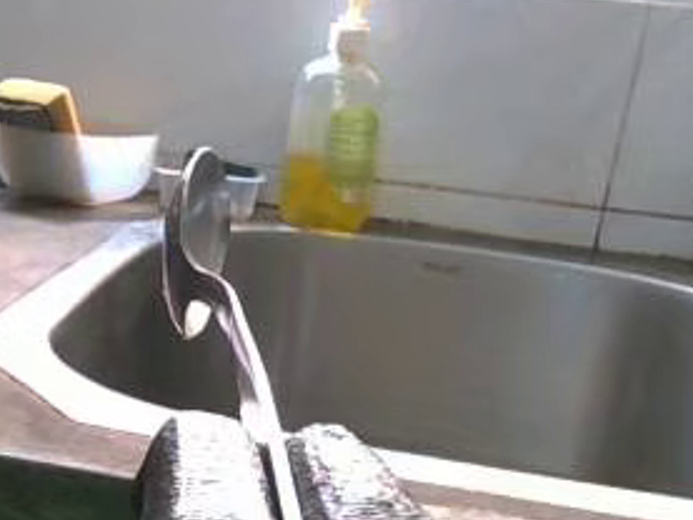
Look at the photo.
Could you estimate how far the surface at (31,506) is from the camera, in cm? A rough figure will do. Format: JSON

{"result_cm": 30}

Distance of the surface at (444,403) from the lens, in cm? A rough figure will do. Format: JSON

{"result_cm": 80}

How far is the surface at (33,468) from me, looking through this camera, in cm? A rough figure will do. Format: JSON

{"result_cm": 30}

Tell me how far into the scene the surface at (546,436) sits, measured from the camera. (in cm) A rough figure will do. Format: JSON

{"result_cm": 79}

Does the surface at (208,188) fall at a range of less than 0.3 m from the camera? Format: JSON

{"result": true}

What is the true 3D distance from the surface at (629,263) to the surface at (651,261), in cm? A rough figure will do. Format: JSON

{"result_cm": 3}

